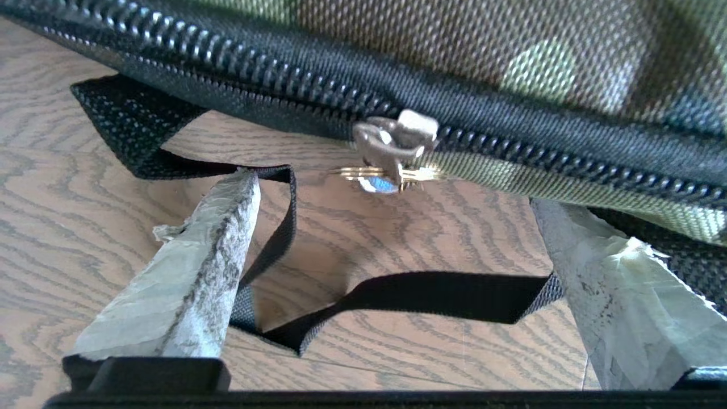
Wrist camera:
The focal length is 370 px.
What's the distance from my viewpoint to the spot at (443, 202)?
Roughly 21.9 cm.
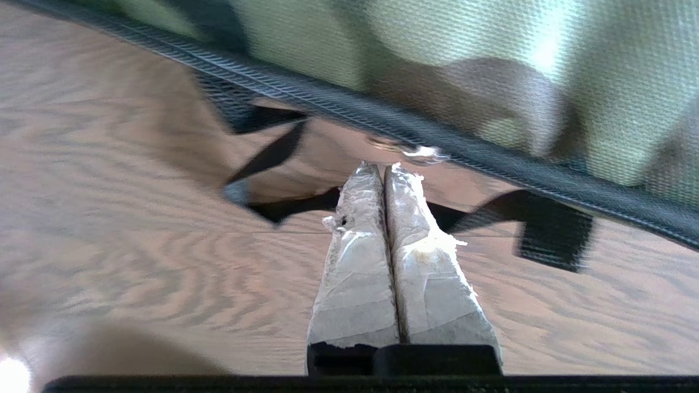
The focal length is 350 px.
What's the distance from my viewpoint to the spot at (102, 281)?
Roughly 40.5 cm.
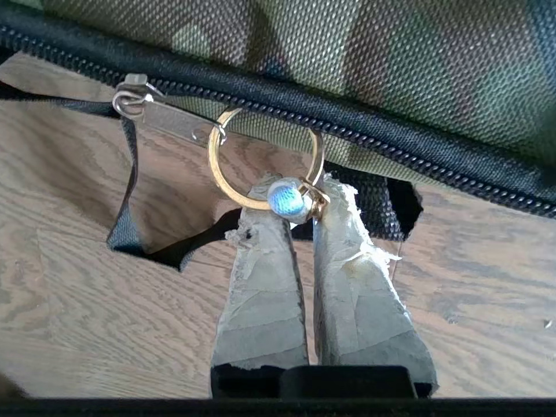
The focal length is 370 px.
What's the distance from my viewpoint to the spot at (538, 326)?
Roughly 26.6 cm.
